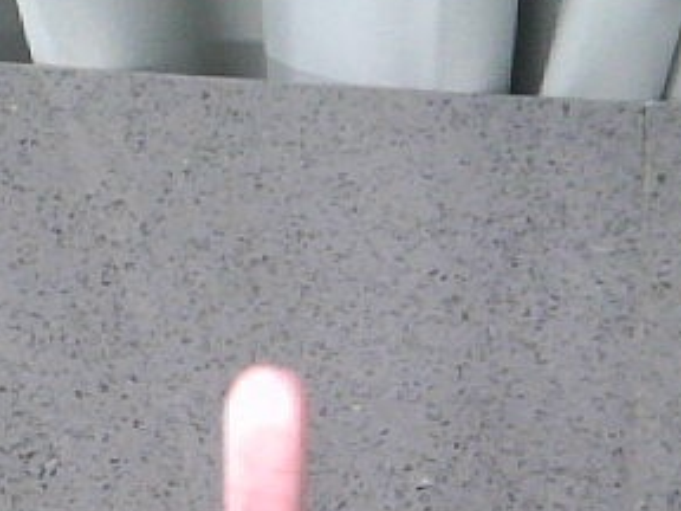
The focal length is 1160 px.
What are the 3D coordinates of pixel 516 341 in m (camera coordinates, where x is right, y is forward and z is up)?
(0.054, 0.362, -0.027)

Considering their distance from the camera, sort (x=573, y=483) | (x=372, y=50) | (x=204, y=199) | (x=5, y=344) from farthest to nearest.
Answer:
(x=372, y=50) → (x=204, y=199) → (x=5, y=344) → (x=573, y=483)

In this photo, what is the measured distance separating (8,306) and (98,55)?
0.390 ft

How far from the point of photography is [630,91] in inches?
16.74

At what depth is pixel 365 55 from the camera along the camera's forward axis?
43.3 centimetres

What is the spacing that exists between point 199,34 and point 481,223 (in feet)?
0.49

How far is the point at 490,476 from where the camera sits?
1.092 ft

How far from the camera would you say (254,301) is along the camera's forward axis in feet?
1.23

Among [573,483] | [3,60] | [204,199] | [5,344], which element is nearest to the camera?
[573,483]

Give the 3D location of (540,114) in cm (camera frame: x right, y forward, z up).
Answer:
(7.0, 42.2, 4.9)

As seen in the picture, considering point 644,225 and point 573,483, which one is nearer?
point 573,483

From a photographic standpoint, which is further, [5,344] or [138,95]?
[138,95]

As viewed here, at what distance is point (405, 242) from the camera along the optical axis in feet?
1.27

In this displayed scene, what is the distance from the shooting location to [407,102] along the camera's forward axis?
1.405 ft

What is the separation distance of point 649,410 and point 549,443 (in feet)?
0.10

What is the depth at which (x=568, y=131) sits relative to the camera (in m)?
0.42

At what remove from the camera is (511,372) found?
0.35 meters

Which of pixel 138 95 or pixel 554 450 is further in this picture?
pixel 138 95

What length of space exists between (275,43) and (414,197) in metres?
0.10

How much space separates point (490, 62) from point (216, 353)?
15.1cm

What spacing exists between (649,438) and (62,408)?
174 millimetres

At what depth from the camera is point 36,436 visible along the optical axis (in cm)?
34.6

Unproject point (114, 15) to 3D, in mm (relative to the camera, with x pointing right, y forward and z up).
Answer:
(-85, 439, 90)
